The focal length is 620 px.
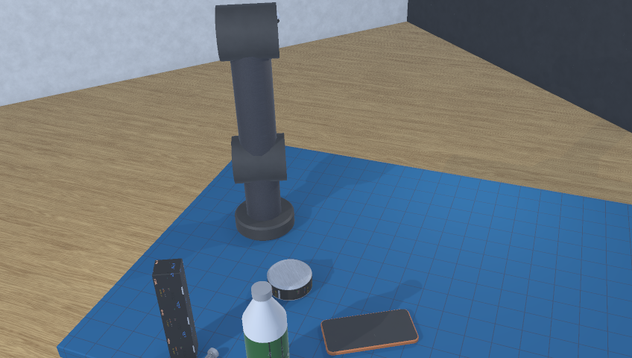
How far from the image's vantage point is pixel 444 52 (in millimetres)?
4349

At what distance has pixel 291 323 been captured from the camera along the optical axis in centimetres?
110.0

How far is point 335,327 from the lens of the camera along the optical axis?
1078mm

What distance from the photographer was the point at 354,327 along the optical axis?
3.537ft

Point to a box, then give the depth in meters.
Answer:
(175,308), 0.966 meters

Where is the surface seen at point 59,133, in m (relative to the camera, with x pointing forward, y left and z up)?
(3.482, 1.444, 0.254)

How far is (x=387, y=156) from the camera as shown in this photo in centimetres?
318.3

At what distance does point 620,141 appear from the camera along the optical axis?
10.658ft

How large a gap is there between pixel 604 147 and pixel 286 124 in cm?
170.0

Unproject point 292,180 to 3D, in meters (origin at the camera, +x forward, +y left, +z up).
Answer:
(1.494, 0.057, -0.003)

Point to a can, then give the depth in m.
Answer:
(290, 280), 1.144 m

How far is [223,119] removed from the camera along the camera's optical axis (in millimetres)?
3575

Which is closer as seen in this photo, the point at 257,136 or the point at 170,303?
the point at 170,303

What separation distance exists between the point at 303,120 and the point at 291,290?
247.1cm

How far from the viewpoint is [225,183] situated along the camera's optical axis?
1.490 metres

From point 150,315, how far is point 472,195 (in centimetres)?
75.3

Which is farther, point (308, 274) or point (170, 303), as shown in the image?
point (308, 274)

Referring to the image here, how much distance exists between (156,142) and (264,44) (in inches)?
95.99

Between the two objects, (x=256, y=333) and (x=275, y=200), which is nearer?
(x=256, y=333)
